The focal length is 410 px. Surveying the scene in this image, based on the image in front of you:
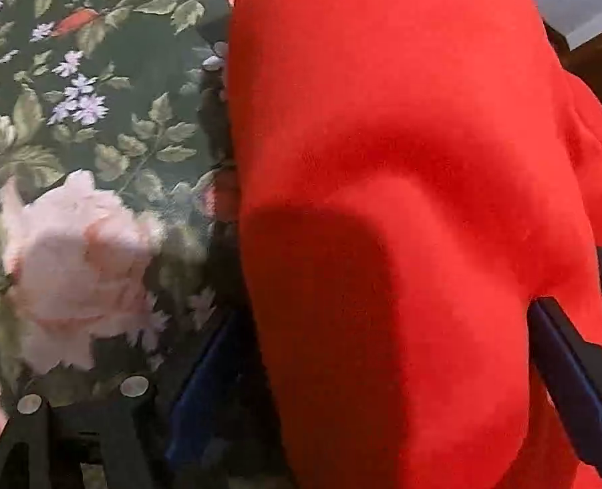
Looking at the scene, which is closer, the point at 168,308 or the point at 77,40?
the point at 168,308

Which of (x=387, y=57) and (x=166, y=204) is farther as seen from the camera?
(x=166, y=204)

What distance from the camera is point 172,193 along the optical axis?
4.54 inches

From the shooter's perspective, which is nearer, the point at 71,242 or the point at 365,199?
the point at 365,199

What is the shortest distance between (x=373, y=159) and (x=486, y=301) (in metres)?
0.039

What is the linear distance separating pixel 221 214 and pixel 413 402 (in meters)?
0.074

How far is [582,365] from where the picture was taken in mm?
70

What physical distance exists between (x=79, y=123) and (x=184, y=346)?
0.257 ft

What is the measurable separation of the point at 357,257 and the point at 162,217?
0.062 metres

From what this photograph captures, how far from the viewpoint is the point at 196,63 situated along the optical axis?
0.130m

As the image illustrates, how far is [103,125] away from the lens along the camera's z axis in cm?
11.6

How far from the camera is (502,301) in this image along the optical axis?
0.275 ft

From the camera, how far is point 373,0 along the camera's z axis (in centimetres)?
8.0

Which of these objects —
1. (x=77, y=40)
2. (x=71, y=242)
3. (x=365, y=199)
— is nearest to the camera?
(x=365, y=199)

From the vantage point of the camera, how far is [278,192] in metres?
0.083

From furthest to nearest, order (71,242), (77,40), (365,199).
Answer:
(77,40)
(71,242)
(365,199)

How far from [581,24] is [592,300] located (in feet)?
7.066

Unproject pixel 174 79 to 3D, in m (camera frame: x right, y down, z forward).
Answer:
(-0.045, -0.053, 0.126)

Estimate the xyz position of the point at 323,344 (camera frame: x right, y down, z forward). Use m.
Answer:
(0.004, 0.021, 0.085)

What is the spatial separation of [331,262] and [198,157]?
6.2cm

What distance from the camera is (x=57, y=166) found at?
0.358 ft

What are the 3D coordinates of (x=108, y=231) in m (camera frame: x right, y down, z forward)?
(-0.056, -0.002, 0.108)

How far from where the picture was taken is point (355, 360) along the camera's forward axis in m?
0.081
